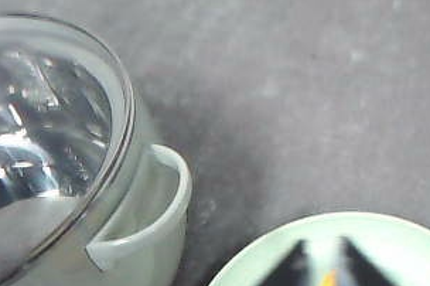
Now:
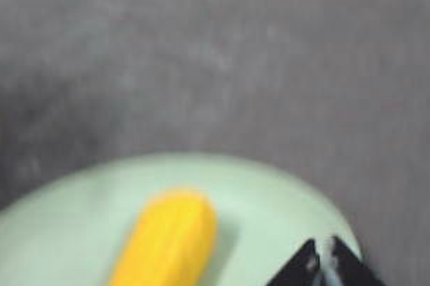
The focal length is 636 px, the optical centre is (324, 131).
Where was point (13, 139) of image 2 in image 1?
hidden
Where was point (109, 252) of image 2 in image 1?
out of view
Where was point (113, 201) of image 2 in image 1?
hidden
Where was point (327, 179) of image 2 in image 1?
out of view
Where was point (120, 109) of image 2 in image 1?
[272, 128]
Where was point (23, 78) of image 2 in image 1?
[178, 91]
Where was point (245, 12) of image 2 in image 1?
out of view
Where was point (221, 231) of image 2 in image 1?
hidden
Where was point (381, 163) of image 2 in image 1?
out of view
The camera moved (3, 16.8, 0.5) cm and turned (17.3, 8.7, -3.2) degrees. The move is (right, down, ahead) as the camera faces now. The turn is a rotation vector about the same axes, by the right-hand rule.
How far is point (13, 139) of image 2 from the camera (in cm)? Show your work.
Same point in image 1: hidden, so can't triangulate
Depth ≈ 45.3 cm
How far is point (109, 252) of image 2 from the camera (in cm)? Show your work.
Same point in image 1: out of view, so can't triangulate
Depth ≈ 35.5 cm
